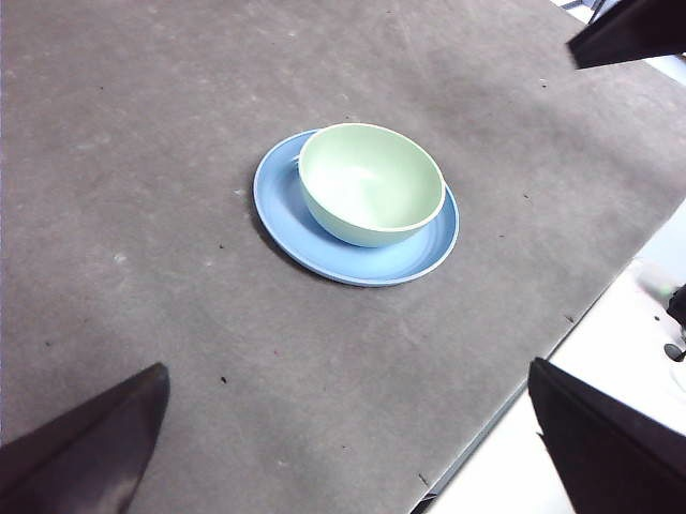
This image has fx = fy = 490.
closer to gripper tips (the green bowl at (372, 184), the blue plate at (399, 262)): the blue plate
